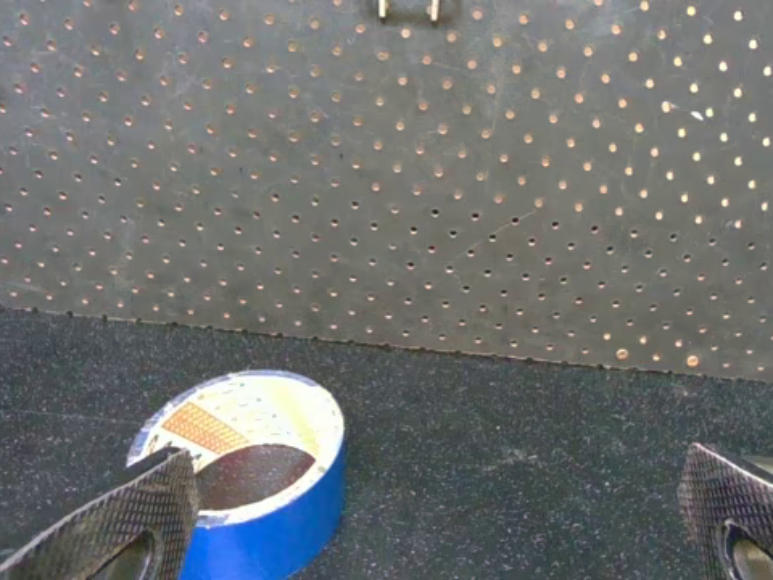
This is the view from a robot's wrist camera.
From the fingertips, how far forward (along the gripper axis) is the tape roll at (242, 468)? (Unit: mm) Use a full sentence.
Measured along the approach axis, the fingertips are short of the tape roll at (242, 468) by 127 mm.
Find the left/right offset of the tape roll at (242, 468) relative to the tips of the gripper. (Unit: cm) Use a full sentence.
Relative to the jaws, the side-to-side position of the tape roll at (242, 468) is 10.7 cm left.
